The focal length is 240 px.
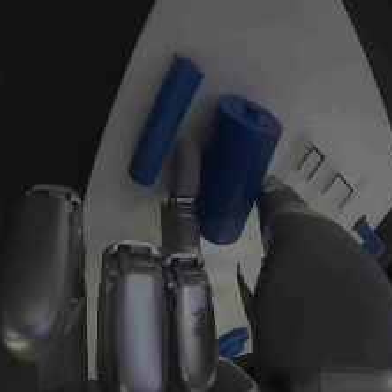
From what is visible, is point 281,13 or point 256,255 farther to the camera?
point 256,255

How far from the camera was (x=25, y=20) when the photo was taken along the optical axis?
0.234 ft

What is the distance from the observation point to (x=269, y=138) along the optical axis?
3.85 inches

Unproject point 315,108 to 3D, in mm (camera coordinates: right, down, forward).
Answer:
(77, -47, 141)

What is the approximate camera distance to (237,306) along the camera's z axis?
0.255m

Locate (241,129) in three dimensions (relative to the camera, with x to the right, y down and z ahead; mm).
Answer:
(18, -22, 96)

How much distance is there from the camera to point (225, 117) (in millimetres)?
99

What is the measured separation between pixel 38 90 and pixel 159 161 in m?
0.061

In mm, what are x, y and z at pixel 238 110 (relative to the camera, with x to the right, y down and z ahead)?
(19, -31, 102)

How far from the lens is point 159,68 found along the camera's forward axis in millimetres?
99

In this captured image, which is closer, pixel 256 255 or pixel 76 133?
pixel 76 133

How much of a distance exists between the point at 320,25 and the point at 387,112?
12.3cm

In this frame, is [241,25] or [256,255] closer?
[241,25]

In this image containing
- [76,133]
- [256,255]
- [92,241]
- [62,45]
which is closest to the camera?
[62,45]

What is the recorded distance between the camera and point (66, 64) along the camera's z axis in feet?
0.284

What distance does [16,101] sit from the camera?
0.085 m

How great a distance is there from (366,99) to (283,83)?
0.090m

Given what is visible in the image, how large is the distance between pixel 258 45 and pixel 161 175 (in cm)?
7.4

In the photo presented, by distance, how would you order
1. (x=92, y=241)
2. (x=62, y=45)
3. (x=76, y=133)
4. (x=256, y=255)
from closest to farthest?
(x=62, y=45)
(x=76, y=133)
(x=92, y=241)
(x=256, y=255)

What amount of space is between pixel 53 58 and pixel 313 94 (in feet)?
0.462

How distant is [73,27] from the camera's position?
80 mm

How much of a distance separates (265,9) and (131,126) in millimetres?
78

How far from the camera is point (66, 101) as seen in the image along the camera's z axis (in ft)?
0.309
